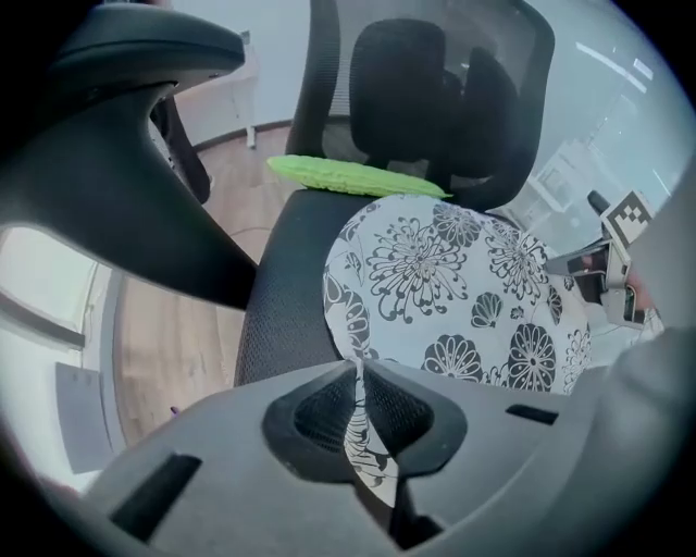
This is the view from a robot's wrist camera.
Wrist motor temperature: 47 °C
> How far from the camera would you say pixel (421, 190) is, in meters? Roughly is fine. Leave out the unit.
0.26
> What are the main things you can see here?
Office chair, patterned cloth item, long green bumpy vegetable, another gripper, wood-look floor
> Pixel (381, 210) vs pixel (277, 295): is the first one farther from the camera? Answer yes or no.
yes
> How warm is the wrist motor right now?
The wrist motor is at 47 °C.
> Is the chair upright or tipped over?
The chair is upright.
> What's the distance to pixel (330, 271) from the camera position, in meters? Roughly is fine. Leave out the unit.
0.14
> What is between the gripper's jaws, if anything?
Part of the floral-patterned item
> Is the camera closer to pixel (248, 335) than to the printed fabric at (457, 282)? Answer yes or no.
yes
